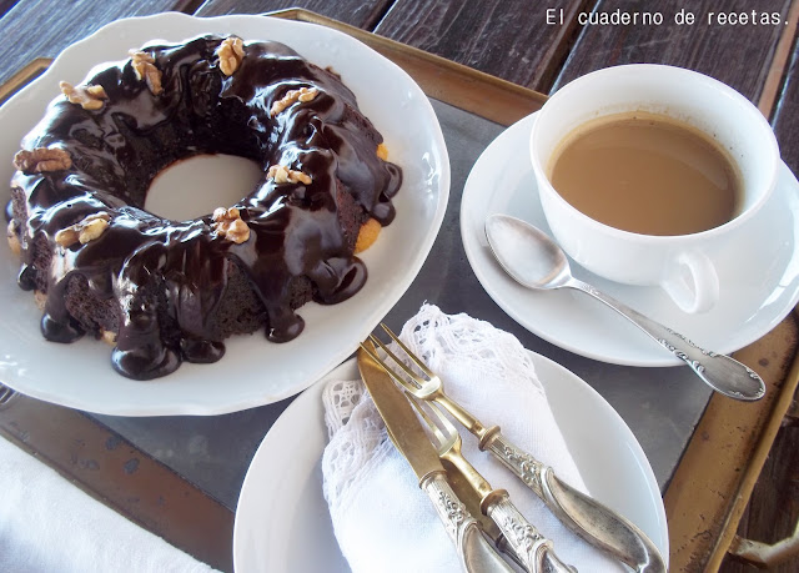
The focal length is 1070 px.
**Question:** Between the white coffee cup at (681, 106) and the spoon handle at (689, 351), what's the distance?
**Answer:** 12.5 centimeters

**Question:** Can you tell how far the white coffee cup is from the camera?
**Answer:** 50.6 centimeters

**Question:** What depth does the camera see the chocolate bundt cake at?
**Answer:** 47.8 centimeters

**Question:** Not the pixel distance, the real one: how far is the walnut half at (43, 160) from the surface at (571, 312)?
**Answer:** 26.1 centimeters

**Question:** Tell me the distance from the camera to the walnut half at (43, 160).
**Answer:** 51.5 centimeters

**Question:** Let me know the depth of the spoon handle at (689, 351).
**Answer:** 45.2 centimeters

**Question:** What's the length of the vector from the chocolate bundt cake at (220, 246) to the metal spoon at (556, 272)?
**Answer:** 15.2 centimeters

